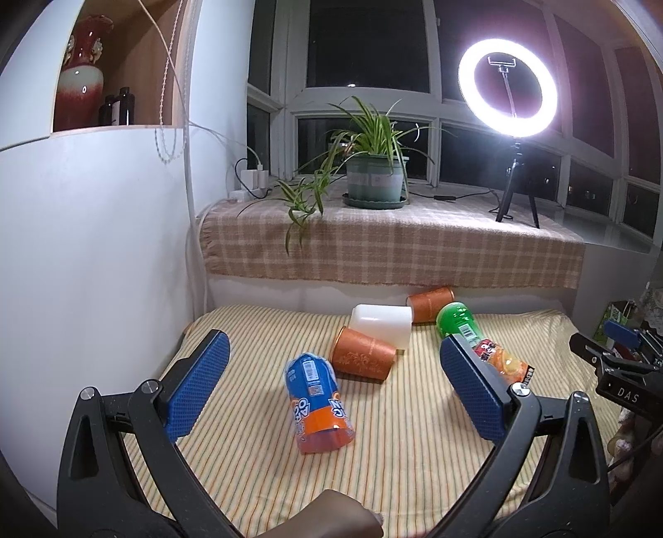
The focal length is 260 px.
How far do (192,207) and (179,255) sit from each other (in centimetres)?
10.6

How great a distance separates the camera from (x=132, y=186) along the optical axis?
300 millimetres

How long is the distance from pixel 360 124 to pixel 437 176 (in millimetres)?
729

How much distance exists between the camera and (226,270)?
0.514 metres

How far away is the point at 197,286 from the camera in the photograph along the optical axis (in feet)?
1.676

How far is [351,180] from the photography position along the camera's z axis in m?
0.544

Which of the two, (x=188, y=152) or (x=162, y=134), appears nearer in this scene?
(x=162, y=134)

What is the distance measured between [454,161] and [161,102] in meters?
1.183

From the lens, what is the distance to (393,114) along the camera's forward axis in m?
0.985

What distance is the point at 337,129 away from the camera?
1089mm

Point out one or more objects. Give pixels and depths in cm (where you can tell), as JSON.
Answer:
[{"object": "window ledge", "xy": [394, 248]}, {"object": "green cup", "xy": [458, 323], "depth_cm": 37.9}, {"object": "white wall", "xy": [91, 269]}, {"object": "potted plant", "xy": [375, 178], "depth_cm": 50.7}, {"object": "brown cup", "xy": [365, 354], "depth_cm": 32.8}, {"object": "white cup", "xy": [383, 325], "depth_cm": 37.7}]

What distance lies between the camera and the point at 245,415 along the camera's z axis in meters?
0.277

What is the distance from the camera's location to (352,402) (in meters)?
0.308

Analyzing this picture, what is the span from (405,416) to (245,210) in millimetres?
482

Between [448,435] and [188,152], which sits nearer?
[448,435]

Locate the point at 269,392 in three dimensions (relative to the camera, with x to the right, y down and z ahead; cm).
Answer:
(-8.9, 18.3, 31.8)

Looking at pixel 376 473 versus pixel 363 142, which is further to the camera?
pixel 363 142

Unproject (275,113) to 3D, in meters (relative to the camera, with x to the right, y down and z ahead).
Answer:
(-0.255, -0.669, 0.986)
